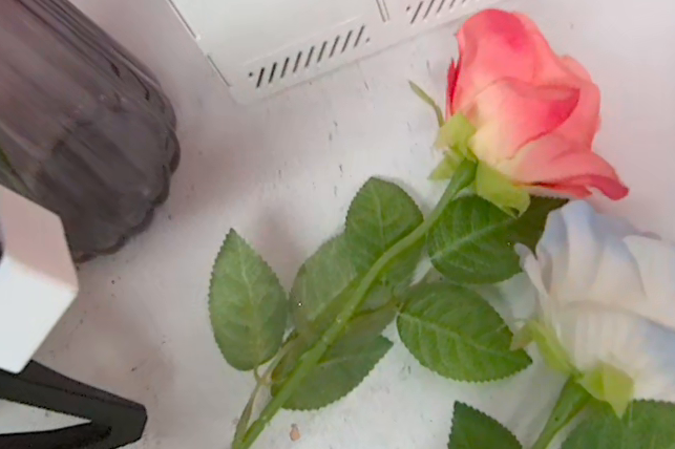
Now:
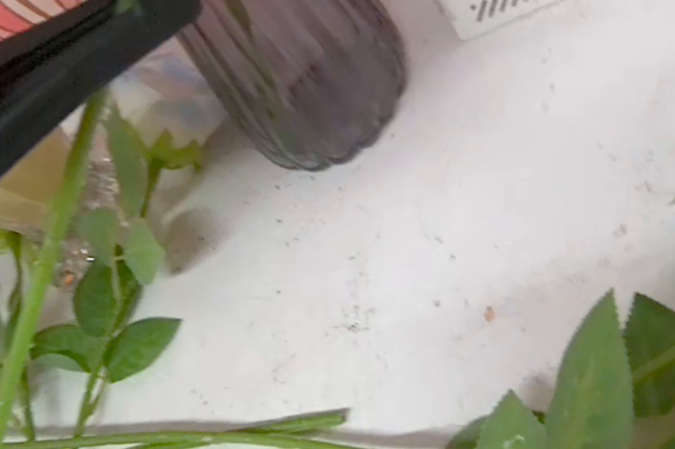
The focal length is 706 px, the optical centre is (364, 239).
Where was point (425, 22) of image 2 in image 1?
[197, 85]
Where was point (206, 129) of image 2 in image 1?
out of view
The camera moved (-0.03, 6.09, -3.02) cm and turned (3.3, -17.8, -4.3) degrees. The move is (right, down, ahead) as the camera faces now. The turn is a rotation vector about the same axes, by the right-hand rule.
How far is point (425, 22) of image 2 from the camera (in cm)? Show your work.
Match in image 1: (197, 85)
Lens distortion: small, but non-square pixels can throw off triangulation
Estimated depth ≈ 41.3 cm
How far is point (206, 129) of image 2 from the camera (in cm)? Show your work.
Match in image 1: out of view, so can't triangulate
Estimated depth ≈ 43.4 cm
